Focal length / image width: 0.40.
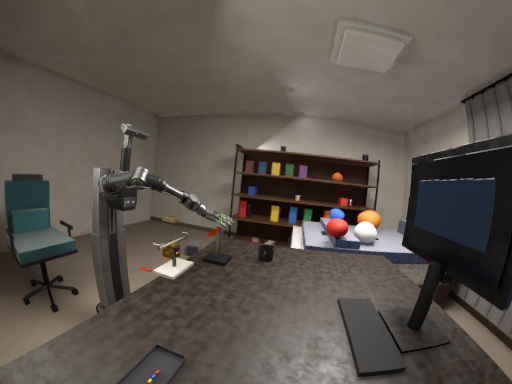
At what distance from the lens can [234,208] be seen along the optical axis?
4454 millimetres

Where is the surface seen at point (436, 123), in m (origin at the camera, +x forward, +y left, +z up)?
(2.474, -3.118, 1.183)

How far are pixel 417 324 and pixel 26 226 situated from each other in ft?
9.225

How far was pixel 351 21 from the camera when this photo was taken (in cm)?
118.5

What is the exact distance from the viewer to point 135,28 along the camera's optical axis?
1.377 m

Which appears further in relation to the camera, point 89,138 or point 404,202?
point 404,202

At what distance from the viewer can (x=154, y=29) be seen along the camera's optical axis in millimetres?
1457

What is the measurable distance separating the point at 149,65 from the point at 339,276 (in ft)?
10.325

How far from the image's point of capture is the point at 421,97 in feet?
6.710

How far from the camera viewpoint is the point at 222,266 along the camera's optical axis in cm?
111.4

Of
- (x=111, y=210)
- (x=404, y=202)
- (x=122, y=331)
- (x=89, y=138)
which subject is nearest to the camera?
(x=122, y=331)

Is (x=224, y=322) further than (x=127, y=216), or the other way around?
(x=127, y=216)

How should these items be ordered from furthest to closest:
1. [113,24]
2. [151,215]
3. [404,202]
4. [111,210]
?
[151,215] → [404,202] → [113,24] → [111,210]

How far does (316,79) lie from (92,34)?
9.289ft

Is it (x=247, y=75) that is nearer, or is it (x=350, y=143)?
(x=247, y=75)

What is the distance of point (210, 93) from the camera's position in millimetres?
3258

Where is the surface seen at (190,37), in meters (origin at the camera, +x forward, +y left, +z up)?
(1.671, 0.686, 1.618)

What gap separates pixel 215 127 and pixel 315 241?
354.3 centimetres

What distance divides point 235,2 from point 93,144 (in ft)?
11.067

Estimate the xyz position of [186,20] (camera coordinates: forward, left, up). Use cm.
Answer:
(138.7, 64.8, 160.0)

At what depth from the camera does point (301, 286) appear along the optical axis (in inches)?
37.28

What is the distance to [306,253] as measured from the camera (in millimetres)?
1476

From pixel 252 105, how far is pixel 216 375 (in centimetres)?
398.6
